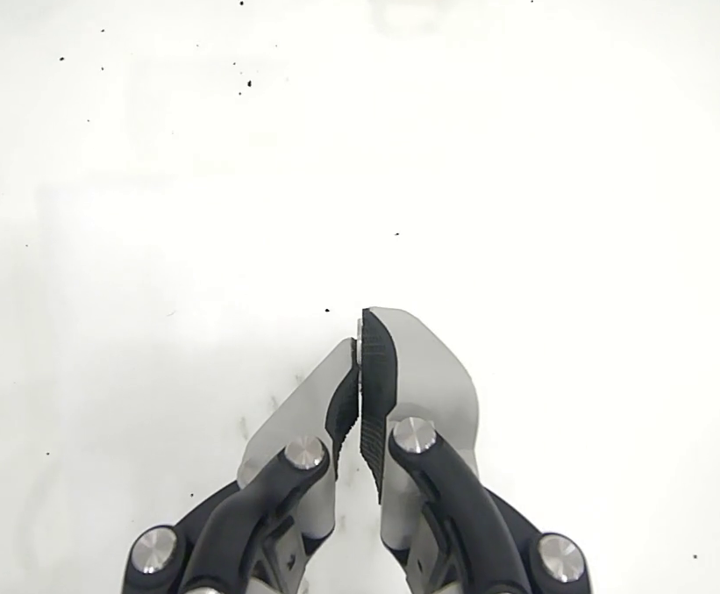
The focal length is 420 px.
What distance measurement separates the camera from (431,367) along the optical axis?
0.334 feet

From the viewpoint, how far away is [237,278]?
0.516 ft

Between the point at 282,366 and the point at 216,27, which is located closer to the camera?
the point at 282,366

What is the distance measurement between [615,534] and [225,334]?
0.583 feet

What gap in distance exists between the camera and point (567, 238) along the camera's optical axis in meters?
0.184

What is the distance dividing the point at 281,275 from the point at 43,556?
0.133 m

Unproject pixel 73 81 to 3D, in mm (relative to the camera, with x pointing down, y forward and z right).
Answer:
(-86, 161, -112)

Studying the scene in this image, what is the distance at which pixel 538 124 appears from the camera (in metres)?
0.191

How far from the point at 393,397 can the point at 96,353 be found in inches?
4.46

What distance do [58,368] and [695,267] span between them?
27.0cm

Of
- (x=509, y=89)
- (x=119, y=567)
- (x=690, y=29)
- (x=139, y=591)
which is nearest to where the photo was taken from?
(x=139, y=591)

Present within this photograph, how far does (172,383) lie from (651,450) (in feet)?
0.648

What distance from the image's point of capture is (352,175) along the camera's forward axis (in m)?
0.172

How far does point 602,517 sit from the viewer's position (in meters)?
0.167

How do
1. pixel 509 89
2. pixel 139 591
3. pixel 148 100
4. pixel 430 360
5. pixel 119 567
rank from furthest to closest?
pixel 509 89, pixel 148 100, pixel 119 567, pixel 430 360, pixel 139 591

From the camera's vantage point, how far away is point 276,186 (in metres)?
0.166

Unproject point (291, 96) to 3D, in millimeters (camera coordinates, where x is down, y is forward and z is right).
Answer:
(-80, 174, -27)

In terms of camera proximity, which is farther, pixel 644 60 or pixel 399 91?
pixel 644 60

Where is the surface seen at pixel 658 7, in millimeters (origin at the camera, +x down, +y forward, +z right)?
(-144, 217, 149)

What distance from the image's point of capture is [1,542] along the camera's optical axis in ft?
0.419

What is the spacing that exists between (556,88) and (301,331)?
157mm

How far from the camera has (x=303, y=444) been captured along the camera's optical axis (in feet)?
0.277

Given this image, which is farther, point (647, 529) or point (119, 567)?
point (647, 529)
